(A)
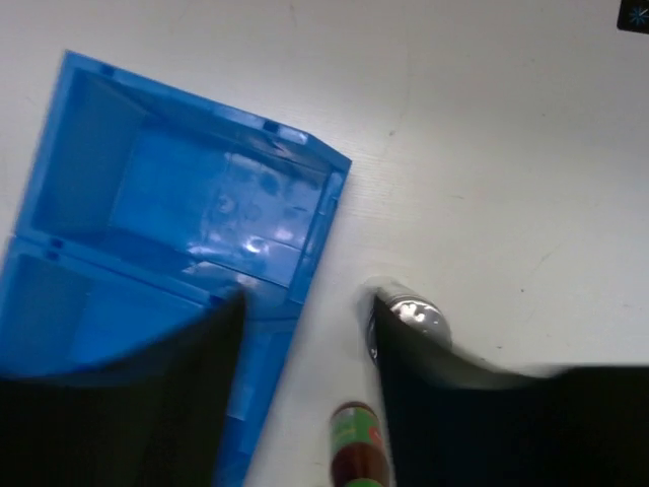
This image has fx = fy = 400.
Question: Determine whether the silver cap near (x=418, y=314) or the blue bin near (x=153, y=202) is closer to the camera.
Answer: The silver cap.

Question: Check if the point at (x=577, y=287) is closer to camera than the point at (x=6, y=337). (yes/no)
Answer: No.

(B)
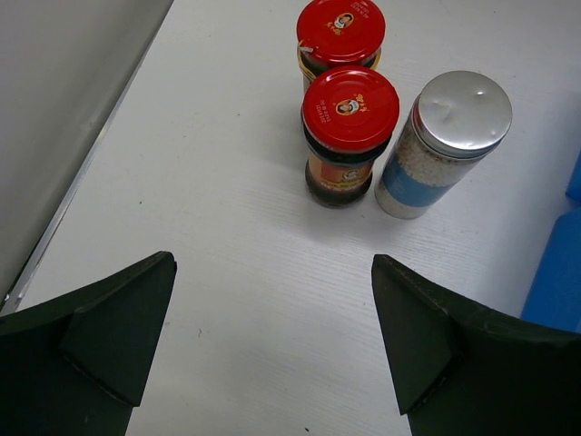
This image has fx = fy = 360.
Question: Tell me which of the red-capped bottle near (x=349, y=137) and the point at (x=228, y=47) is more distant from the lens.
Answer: The point at (x=228, y=47).

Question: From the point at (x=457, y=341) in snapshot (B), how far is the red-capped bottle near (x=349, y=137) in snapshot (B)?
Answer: Approx. 0.181 m.

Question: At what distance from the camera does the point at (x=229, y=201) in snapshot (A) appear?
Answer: Approx. 0.416 m.

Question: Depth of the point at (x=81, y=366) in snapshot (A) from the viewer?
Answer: Approx. 0.421 m.

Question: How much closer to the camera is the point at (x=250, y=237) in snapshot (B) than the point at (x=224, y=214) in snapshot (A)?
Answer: 0.056 m.

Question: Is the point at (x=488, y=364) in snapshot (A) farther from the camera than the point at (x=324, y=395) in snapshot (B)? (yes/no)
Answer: Yes.

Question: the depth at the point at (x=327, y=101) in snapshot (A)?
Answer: Approx. 0.410 m.

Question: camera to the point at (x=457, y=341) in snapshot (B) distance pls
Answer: Approx. 0.074 m.

